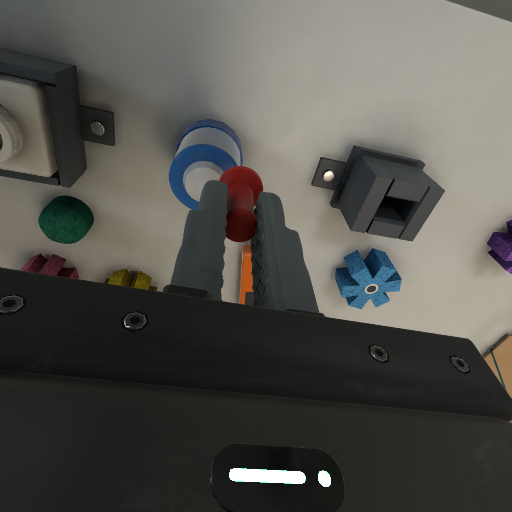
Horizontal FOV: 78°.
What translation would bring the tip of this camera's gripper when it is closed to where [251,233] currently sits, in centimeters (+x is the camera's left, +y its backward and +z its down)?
(-0.6, 1.4, 1.5)

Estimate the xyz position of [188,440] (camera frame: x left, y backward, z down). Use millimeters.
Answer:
(9, -44, 26)

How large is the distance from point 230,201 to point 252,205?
0.010 metres

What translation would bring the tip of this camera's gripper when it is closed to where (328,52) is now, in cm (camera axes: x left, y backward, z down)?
(-5.5, -5.5, -10.9)

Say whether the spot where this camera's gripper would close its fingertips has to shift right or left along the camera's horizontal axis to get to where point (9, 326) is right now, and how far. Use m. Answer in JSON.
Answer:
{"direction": "left", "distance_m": 0.032}

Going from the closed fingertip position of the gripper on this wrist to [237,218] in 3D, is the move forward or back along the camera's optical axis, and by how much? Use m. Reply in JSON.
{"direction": "back", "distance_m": 0.019}

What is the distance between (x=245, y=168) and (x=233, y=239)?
0.041m

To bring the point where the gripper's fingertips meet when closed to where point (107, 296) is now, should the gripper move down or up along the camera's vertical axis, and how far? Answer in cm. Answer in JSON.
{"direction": "down", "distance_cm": 3.2}

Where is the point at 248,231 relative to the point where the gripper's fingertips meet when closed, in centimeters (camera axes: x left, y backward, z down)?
(-0.5, 1.5, 1.4)

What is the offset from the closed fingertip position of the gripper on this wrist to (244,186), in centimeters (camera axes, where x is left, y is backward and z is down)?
(-0.2, -0.3, -0.9)

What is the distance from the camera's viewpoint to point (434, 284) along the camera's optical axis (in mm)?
342

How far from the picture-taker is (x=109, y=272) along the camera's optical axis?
0.312 meters

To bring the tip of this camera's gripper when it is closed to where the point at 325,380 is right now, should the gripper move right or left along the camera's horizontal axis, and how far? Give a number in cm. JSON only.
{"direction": "right", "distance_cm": 2.1}

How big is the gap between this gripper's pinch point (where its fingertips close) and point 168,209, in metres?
0.140

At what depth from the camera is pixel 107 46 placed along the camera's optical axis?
7.82 inches

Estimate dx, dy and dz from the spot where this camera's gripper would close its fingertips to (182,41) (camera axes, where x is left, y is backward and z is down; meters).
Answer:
(0.039, -0.048, -0.111)

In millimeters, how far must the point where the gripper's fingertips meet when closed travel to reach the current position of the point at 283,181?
120

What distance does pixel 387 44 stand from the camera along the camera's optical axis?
20.4 cm

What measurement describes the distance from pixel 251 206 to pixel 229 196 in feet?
0.044

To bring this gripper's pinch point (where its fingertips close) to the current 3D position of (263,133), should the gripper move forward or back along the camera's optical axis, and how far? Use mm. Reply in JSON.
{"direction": "forward", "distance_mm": 85}
